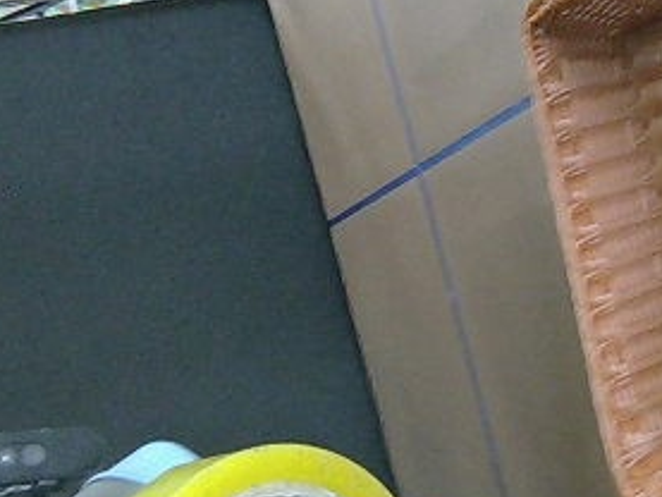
(1) Need depth of the surface at [460, 225] from the camera. (in m)
Solution: The camera is 1.07m from the surface at [460, 225].
(2) Need depth of the surface at [137, 13] from the camera. (in m)
Solution: The camera is 1.54m from the surface at [137, 13].
(3) Need depth of the surface at [175, 264] from the camera. (in m)
Solution: The camera is 1.52m from the surface at [175, 264].
(4) Need depth of the surface at [278, 421] from the camera. (in m)
Solution: The camera is 1.53m from the surface at [278, 421].
(5) Need depth of the surface at [364, 256] from the camera. (in m)
Solution: The camera is 1.41m from the surface at [364, 256].
(6) Need depth of the surface at [75, 103] from the camera. (in m)
Solution: The camera is 1.51m from the surface at [75, 103].
(7) distance from camera to the surface at [92, 166] in m?
Solution: It's roughly 1.51m from the lens.
